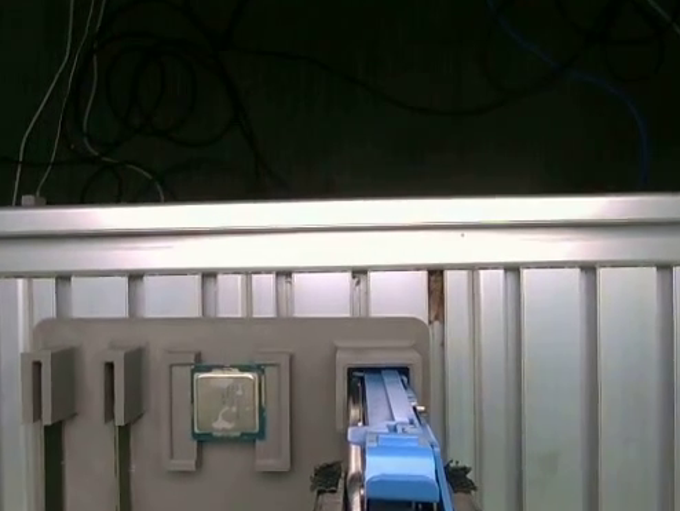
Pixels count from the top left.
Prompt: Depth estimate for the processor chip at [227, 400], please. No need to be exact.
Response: Around 27 centimetres

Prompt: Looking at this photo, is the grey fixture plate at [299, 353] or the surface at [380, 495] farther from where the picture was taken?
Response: The grey fixture plate at [299, 353]

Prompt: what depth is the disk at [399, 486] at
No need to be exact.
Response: Around 13 centimetres

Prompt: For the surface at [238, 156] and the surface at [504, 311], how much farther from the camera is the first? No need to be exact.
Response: Around 85 centimetres

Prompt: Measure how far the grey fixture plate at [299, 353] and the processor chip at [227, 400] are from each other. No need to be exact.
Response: Around 4 centimetres

